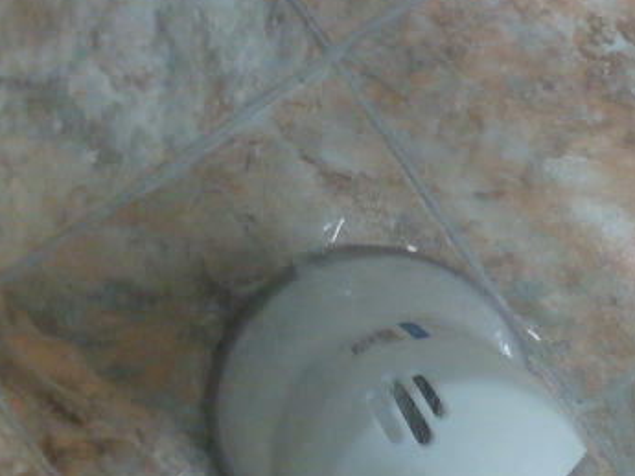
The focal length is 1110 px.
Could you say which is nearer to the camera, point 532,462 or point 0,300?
point 532,462

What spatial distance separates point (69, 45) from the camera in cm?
47.1

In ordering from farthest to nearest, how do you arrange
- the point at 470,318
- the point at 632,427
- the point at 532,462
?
the point at 632,427, the point at 470,318, the point at 532,462

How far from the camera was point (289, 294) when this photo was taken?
47.3cm

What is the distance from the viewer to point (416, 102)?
1.600 ft

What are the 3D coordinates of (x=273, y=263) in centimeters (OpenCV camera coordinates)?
(-1.9, 1.1, 48.8)

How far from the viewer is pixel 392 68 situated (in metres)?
0.485

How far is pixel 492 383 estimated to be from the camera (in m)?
0.336

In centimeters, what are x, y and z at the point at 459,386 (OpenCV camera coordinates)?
(4.3, 4.5, 33.4)

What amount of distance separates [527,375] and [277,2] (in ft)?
0.684

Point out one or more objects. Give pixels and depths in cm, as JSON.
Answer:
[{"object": "holder", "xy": [374, 436], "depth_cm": 32.8}]

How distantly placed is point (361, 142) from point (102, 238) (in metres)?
0.117

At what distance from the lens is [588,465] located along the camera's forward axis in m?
0.511

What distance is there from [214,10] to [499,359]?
206 millimetres

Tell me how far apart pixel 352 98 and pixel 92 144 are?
11.1 cm

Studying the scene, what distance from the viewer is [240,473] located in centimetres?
47.4

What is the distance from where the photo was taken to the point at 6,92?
0.470 meters

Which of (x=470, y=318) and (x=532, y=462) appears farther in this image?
(x=470, y=318)
